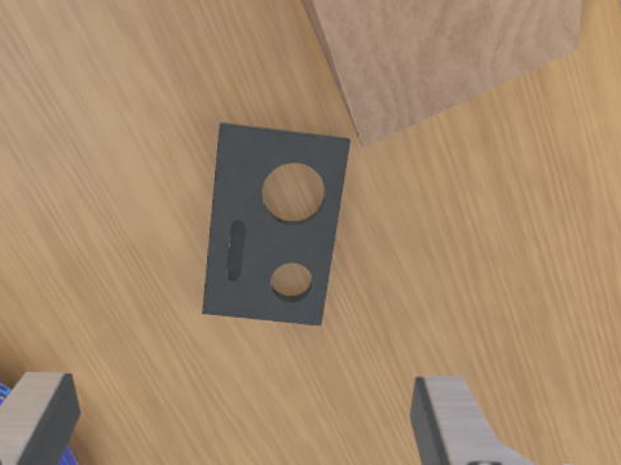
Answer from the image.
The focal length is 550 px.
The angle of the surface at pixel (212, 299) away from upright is 90°.
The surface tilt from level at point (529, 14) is 32°.
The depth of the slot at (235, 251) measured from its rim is 3 mm.
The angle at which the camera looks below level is 73°.
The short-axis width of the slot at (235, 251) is 7 mm.
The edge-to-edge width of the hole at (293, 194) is 31 mm.
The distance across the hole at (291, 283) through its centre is 22 mm.
